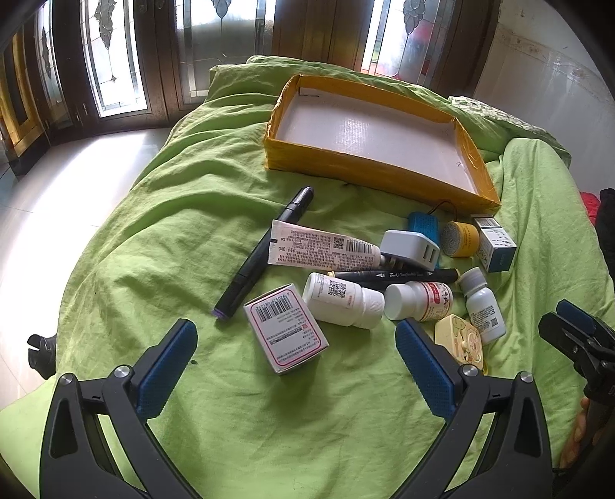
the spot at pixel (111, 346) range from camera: 120 millimetres
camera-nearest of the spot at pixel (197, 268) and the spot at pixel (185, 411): the spot at pixel (185, 411)
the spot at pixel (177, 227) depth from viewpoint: 183 millimetres
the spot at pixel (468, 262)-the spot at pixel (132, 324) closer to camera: the spot at pixel (132, 324)
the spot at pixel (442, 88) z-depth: 766 millimetres
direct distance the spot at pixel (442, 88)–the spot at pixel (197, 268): 1258 millimetres
